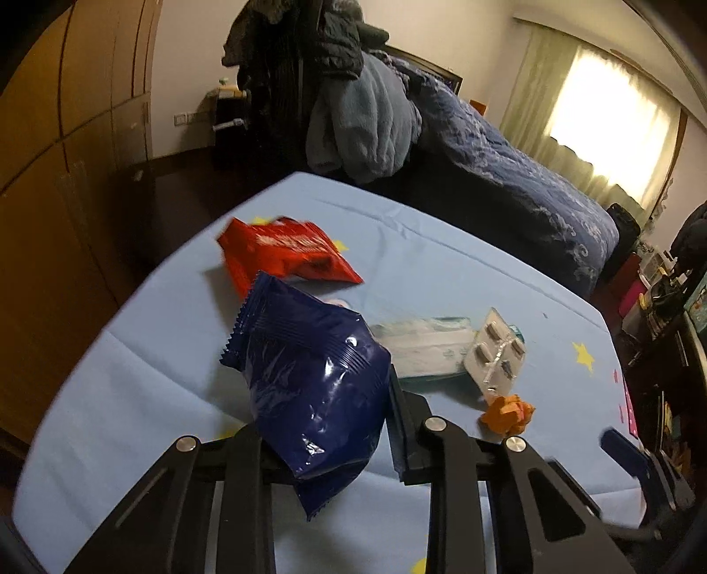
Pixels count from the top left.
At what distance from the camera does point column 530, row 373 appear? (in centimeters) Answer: 19.8 centimeters.
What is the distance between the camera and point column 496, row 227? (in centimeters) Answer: 59.5 centimeters.
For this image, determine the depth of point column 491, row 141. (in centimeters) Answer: 71.1 centimeters.
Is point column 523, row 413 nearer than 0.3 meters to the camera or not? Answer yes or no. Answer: Yes.
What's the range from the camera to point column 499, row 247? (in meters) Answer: 0.606 meters.
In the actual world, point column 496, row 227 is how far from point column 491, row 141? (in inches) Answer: 15.7 inches.
